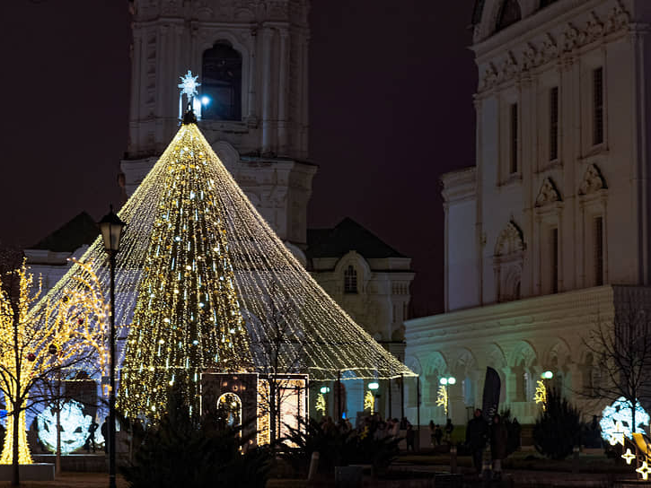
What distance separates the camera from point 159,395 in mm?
31384

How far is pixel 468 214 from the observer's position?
7036 centimetres

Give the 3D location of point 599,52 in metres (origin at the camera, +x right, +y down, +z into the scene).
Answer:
(10.35, -7.24, 55.29)

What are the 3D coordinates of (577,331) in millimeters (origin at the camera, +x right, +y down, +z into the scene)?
(9138, 3171, 53009)

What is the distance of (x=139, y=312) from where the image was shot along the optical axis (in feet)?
103

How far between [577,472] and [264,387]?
11.9 meters

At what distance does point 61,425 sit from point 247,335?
8.95 meters

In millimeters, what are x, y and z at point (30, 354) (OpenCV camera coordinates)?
(-6746, 2532, 33454)

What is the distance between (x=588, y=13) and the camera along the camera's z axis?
2203 inches

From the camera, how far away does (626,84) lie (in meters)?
53.3

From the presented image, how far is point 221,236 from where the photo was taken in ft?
106

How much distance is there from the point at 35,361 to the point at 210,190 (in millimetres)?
5840

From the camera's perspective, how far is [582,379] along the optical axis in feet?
173

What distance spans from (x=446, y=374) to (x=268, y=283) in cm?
1093

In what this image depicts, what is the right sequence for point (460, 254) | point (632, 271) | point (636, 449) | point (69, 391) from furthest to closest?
1. point (460, 254)
2. point (632, 271)
3. point (69, 391)
4. point (636, 449)

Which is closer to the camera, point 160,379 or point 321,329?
point 160,379

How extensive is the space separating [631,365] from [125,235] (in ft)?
66.4

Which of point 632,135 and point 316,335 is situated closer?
point 632,135

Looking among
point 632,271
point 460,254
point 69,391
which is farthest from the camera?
point 460,254

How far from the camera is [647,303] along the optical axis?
5079 centimetres

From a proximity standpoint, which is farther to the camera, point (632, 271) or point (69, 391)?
point (632, 271)

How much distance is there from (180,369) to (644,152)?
26.9 meters

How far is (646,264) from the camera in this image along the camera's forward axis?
52.3 meters
